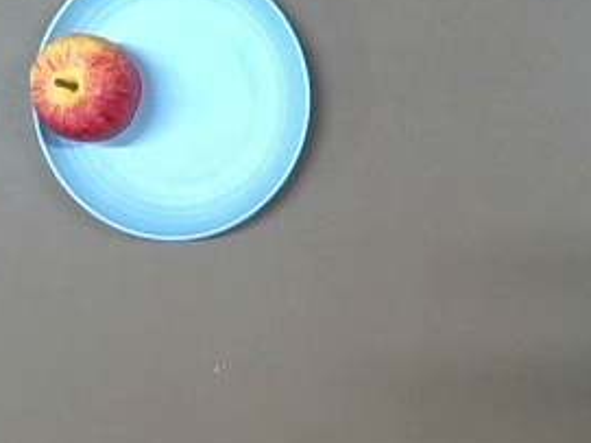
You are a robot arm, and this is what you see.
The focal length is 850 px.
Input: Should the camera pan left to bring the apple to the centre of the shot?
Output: yes
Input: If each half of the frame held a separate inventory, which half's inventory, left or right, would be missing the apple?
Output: right
